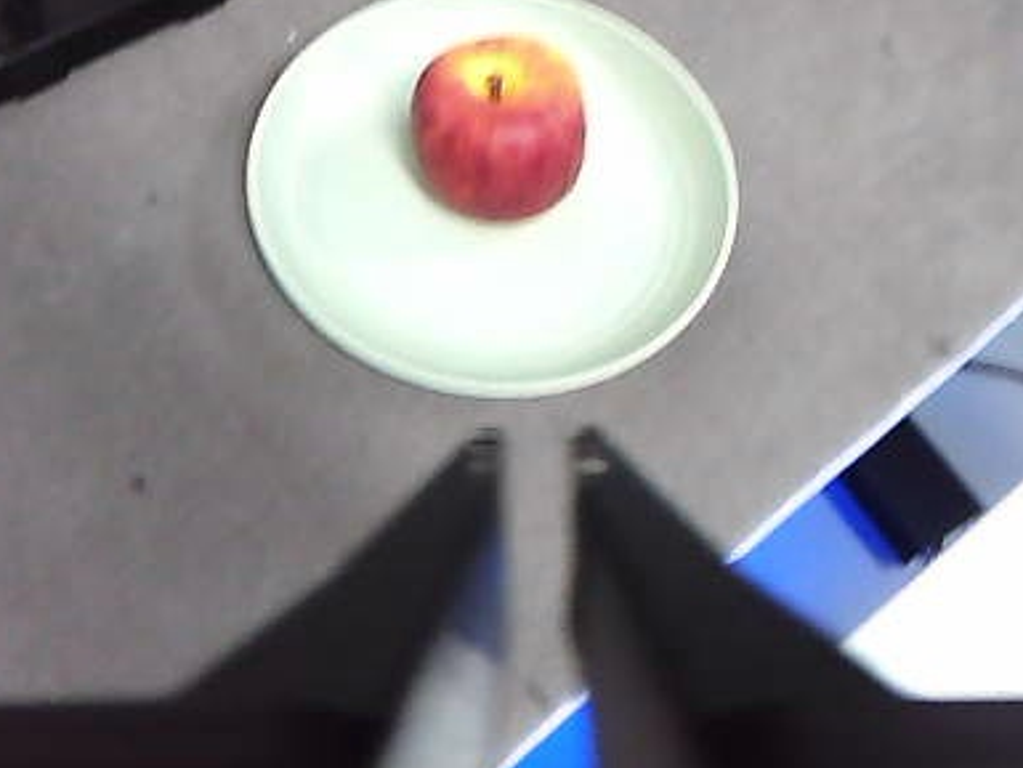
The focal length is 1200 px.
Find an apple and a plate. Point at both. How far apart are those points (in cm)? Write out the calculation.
Apple: at (498, 102), depth ≈ 47.2 cm
Plate: at (546, 304), depth ≈ 48.6 cm
Gap in the image plane ≈ 8.2 cm
Depth gap = 48.6 − 47.2 = 1.4 cm
Total distance = √(gap in the image plane² + depth gap²) = √(8.2² + 1.4²) = 8.3 cm
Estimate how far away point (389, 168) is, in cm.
50.9
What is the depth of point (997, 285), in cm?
51.7
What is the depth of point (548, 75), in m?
0.485
